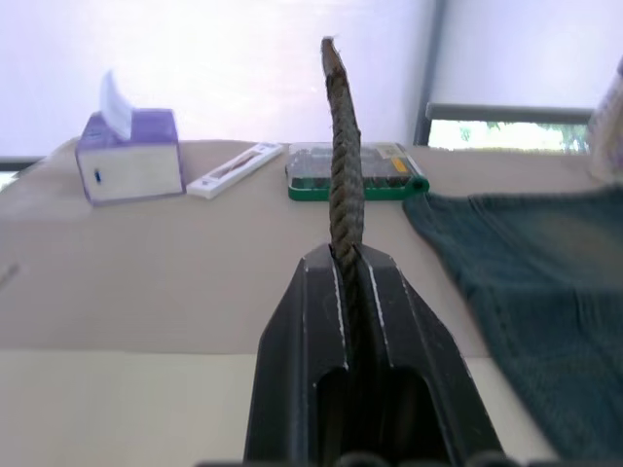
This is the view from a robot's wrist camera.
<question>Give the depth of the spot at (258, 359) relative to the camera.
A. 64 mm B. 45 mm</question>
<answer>A.</answer>
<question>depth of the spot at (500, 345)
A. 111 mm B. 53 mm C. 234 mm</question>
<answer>C.</answer>
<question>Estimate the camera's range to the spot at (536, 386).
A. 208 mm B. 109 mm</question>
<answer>A.</answer>
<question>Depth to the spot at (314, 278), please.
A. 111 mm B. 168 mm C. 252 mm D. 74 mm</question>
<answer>D.</answer>
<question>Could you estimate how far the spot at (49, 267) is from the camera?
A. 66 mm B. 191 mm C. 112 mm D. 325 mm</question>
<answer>D.</answer>
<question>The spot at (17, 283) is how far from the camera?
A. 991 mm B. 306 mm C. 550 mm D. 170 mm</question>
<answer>B.</answer>
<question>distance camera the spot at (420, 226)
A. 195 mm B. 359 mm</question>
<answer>B.</answer>
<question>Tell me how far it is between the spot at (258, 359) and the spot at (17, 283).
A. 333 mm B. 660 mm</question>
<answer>A.</answer>
